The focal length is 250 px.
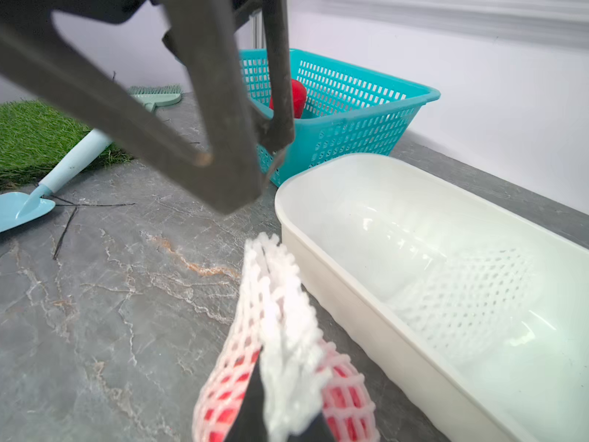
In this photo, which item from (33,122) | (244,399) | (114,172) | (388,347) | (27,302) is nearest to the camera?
(244,399)

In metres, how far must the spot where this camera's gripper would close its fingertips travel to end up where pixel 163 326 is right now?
0.129

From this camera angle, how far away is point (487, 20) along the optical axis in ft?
1.229

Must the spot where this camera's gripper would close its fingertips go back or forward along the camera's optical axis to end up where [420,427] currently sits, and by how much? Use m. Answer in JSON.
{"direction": "forward", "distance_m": 0.063}

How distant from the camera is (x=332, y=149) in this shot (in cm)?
27.5

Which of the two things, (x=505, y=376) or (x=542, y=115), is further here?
(x=542, y=115)

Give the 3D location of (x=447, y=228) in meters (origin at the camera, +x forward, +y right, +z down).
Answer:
(0.241, 0.140, 0.006)

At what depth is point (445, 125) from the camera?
45.7 centimetres

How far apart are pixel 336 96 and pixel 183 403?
1.486ft

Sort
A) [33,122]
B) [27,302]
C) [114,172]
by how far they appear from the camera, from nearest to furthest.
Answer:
[27,302] < [114,172] < [33,122]

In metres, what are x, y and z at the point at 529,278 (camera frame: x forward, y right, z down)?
(0.205, 0.178, 0.041)

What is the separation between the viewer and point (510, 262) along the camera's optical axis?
0.211 metres

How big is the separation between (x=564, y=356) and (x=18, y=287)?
1.398 feet

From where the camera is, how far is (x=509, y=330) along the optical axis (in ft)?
0.687

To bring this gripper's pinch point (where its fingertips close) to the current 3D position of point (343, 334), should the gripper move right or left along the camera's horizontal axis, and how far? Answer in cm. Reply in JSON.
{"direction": "right", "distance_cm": 4.3}

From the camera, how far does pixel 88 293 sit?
19.3 cm

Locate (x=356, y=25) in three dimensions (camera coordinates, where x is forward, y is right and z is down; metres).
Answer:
(0.504, 0.123, -0.369)

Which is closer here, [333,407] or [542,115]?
[333,407]

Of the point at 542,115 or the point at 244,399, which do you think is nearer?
the point at 244,399

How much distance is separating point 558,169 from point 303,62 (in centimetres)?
43.4

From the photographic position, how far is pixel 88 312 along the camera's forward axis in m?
0.182

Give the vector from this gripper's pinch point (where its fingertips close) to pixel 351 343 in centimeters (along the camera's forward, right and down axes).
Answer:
(9.3, 4.8, 3.6)

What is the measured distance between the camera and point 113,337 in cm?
17.2

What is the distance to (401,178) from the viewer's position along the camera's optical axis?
0.872 feet

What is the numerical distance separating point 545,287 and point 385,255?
112mm

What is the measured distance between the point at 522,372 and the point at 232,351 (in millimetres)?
216

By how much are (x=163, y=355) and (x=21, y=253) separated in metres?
0.178
